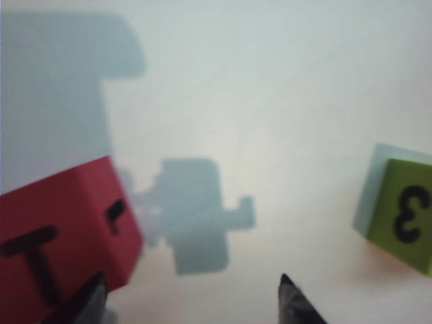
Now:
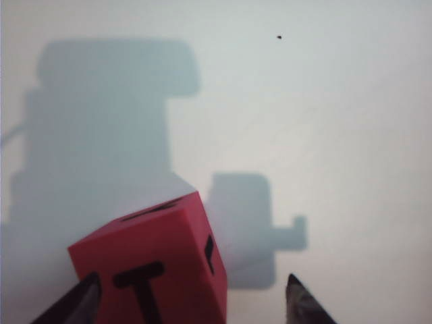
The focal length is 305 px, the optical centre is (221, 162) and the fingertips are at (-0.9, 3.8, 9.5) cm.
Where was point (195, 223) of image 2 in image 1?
[96, 186]
